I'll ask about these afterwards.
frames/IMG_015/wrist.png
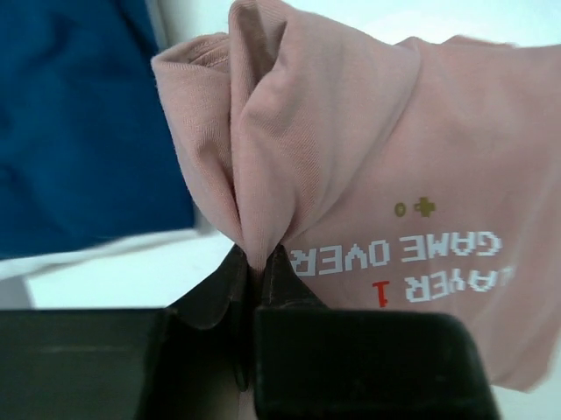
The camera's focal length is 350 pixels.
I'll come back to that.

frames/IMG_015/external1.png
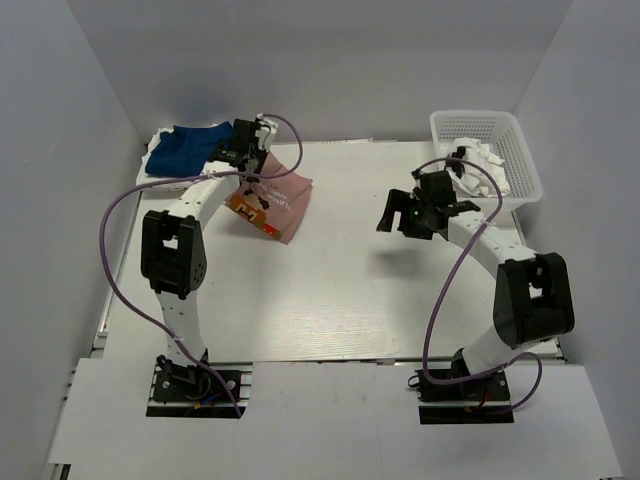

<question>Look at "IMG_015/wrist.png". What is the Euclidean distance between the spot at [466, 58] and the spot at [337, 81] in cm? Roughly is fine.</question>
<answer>About 9 centimeters.</answer>
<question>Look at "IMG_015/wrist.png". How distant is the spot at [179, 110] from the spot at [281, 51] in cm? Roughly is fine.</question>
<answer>About 5 centimeters.</answer>
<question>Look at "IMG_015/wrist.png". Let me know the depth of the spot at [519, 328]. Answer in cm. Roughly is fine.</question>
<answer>About 23 centimeters.</answer>
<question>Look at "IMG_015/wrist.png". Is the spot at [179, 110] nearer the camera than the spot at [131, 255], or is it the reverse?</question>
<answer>The spot at [179, 110].</answer>
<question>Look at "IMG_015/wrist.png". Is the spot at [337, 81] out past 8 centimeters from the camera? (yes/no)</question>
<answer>Yes.</answer>
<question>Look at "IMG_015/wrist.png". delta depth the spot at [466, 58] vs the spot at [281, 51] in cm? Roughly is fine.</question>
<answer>About 5 centimeters.</answer>
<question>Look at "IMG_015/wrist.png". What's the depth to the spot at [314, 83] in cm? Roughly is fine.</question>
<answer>About 14 centimeters.</answer>
